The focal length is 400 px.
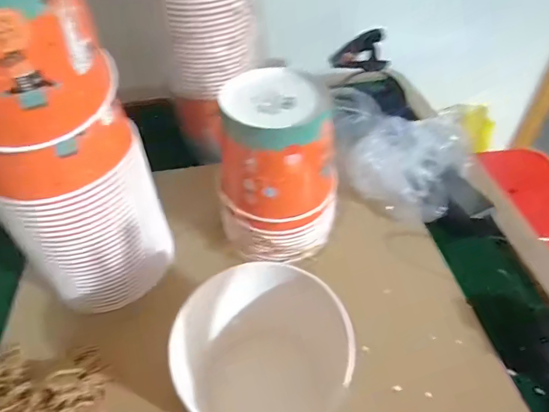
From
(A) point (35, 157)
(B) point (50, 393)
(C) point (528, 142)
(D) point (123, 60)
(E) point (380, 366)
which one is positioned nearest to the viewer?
(A) point (35, 157)

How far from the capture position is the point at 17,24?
0.931 ft

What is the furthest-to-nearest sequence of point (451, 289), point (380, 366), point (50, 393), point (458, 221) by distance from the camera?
1. point (458, 221)
2. point (451, 289)
3. point (380, 366)
4. point (50, 393)

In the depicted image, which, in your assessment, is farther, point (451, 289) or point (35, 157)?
point (451, 289)

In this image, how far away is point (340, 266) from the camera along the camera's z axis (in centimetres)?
56.1

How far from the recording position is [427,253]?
1.867ft

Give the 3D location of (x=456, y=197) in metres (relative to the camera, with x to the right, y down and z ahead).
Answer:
(0.289, -0.014, 0.640)

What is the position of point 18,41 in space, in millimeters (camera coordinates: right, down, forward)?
(-183, -118, 290)

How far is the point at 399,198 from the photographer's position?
61.0cm

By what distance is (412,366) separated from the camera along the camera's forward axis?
46.8 cm

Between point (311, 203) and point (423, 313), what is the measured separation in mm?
197

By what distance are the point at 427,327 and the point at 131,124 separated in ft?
1.41

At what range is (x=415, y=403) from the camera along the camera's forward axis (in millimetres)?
444

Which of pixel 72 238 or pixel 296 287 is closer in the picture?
pixel 72 238

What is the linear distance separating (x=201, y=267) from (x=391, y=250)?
0.28 m

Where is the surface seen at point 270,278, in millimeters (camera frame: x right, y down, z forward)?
(-5, 88, 487)

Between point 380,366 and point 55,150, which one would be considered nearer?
point 55,150

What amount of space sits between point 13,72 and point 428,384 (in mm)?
498

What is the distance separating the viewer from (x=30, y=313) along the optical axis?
0.53m

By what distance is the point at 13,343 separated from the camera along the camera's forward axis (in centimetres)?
49.9

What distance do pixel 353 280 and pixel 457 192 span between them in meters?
0.24

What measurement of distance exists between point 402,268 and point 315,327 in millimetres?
156

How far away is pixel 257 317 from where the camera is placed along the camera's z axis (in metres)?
0.48
